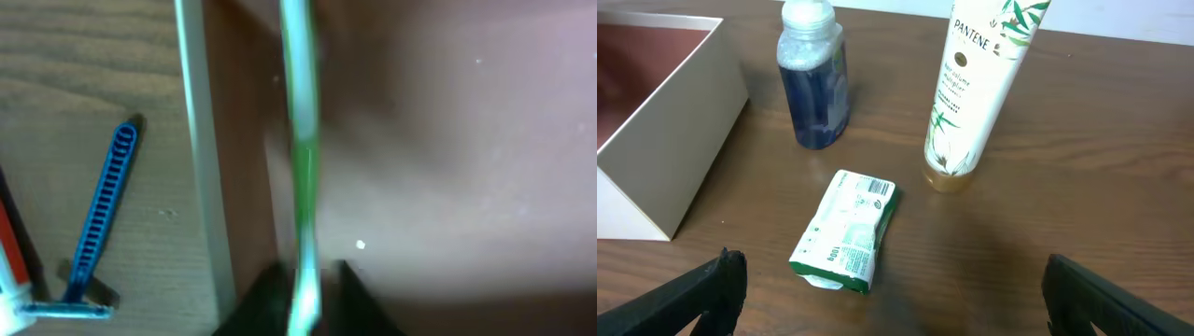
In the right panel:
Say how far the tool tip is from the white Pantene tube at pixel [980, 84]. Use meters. about 0.140 m
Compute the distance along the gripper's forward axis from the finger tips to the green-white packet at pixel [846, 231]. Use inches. about 3.9 in
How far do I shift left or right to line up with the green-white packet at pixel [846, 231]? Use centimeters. left 3.3 cm
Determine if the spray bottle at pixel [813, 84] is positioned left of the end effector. yep
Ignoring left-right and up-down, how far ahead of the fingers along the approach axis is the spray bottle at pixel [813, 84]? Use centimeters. about 18.2 cm
